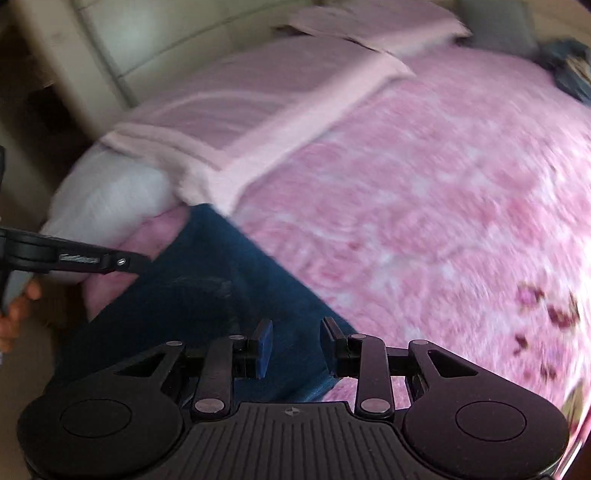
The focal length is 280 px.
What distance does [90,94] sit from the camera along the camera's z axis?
1.230 m

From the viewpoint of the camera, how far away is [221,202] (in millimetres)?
478

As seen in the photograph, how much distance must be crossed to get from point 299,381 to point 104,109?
75.40 inches

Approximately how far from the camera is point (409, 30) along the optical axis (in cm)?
72.4

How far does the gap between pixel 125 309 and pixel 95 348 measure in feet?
0.176

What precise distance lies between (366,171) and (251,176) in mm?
215

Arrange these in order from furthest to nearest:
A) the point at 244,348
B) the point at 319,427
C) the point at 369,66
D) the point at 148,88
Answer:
1. the point at 148,88
2. the point at 369,66
3. the point at 244,348
4. the point at 319,427

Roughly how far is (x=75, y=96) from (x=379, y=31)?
1679 mm

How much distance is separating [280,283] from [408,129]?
1.666 ft

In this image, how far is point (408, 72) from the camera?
0.703 metres

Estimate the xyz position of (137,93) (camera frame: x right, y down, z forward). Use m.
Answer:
(-1.012, -0.970, 1.461)

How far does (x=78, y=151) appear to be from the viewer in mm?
2281

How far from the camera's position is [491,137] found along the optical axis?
49.4cm

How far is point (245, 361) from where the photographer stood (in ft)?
0.287

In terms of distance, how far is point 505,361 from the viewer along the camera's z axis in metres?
0.234

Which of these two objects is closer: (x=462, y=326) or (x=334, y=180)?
(x=462, y=326)

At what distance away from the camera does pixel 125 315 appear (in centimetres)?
23.5

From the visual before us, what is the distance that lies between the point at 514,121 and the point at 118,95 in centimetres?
196.5

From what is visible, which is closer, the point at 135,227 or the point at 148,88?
the point at 135,227

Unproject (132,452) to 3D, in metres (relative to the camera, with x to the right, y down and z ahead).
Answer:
(-0.030, 0.038, 0.034)

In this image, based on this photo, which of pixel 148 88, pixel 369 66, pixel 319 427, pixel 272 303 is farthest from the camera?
pixel 148 88

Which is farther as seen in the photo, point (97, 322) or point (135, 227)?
point (135, 227)

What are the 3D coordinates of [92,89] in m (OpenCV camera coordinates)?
(-1.232, -0.953, 1.219)
